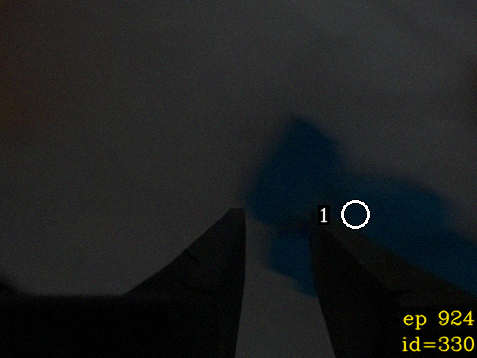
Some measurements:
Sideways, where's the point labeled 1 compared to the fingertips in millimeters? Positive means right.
45
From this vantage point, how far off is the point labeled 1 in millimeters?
177
